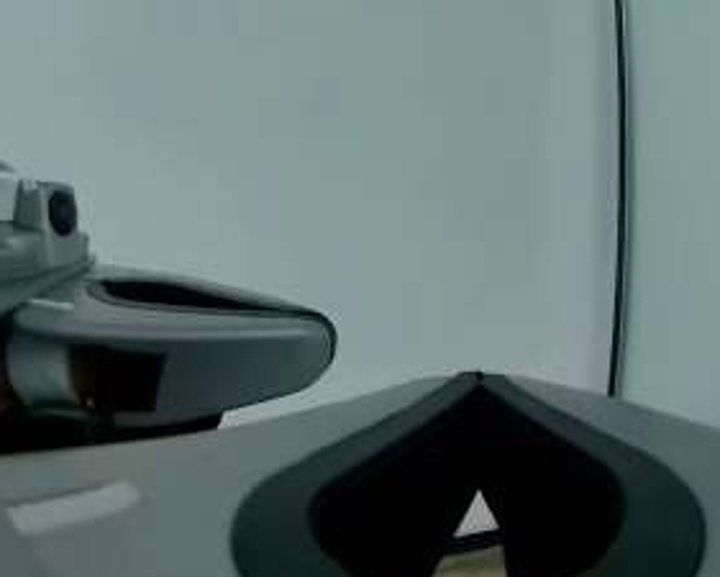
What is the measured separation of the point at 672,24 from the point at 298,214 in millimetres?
820

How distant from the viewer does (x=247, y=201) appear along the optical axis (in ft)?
2.746

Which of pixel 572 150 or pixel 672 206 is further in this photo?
pixel 572 150

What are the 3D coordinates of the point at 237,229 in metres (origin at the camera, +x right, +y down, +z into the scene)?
(-0.266, -0.118, 0.852)

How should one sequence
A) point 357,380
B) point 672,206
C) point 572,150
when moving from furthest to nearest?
point 357,380 → point 572,150 → point 672,206

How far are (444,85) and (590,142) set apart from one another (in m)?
0.341

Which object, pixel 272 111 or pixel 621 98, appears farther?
pixel 272 111

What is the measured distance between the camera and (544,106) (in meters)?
0.720

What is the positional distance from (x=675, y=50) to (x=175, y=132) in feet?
3.320

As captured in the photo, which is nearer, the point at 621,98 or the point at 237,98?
the point at 621,98

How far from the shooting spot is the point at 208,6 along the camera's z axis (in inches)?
29.49

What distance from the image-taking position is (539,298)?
2.677 feet

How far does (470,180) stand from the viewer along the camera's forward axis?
30.64 inches

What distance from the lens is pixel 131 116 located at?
81.3cm

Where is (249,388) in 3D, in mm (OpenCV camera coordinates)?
(-37, 33, 136)

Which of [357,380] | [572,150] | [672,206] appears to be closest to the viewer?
[672,206]

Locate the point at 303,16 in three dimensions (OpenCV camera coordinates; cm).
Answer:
(-15.9, -57.7, 74.0)

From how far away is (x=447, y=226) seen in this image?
80.6 cm

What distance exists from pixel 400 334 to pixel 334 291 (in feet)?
0.567

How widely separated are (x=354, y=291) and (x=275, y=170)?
0.305m

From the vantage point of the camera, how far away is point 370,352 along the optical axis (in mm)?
890

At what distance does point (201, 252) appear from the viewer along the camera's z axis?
86.9cm

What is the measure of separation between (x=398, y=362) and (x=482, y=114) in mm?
586
